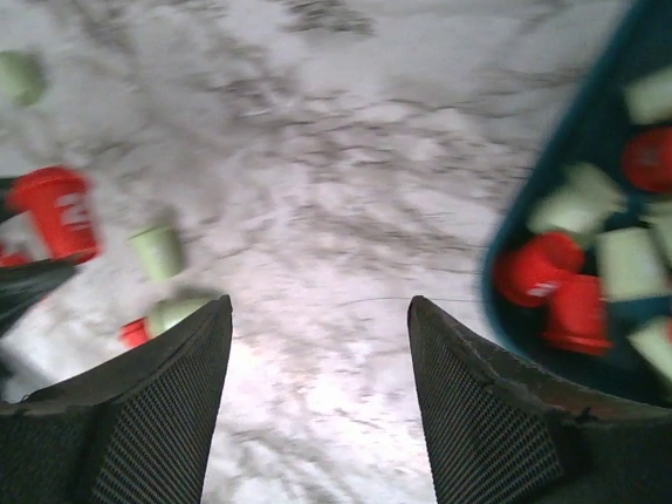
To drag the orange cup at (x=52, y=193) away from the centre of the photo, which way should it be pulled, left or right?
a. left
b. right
a

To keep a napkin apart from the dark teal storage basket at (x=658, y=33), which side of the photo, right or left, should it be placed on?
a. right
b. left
b

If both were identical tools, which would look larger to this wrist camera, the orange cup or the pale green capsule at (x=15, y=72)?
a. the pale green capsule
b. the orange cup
b

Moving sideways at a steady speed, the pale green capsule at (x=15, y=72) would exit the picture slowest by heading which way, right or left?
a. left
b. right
b

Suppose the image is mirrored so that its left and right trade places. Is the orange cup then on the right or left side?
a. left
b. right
b

